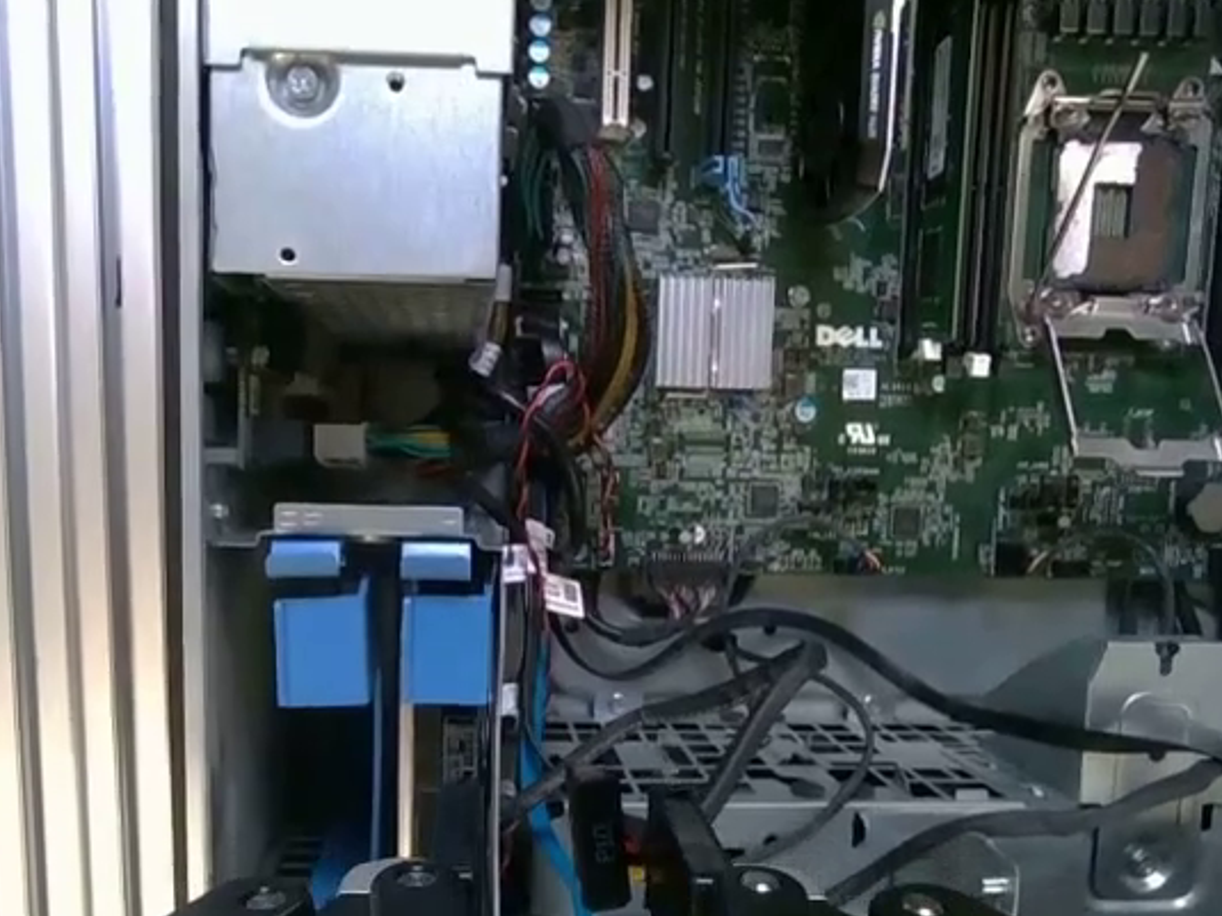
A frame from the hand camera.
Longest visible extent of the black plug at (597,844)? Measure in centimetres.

approximately 2.5 centimetres

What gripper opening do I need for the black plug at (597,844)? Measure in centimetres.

approximately 1.0 centimetres

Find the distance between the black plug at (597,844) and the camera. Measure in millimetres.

approximately 163 millimetres

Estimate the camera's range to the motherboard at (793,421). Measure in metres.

approximately 0.346 metres

